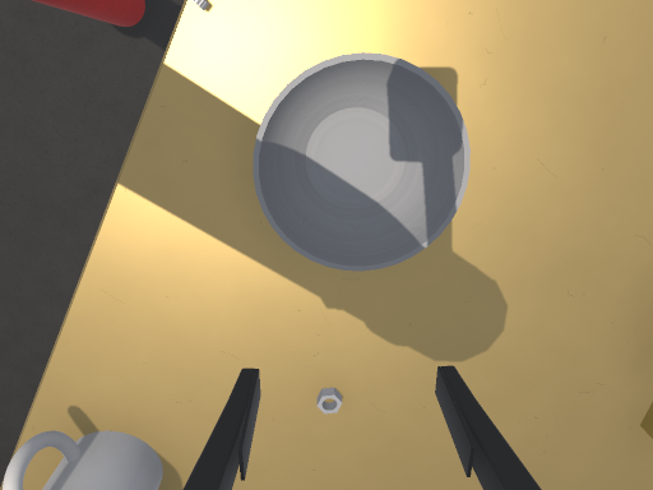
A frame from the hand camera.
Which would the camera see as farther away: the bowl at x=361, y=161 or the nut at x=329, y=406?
That would be the nut.
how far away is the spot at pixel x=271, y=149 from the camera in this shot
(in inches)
The depth is 9.1 in.
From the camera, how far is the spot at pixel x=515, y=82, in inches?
Approximately 9.8 in.
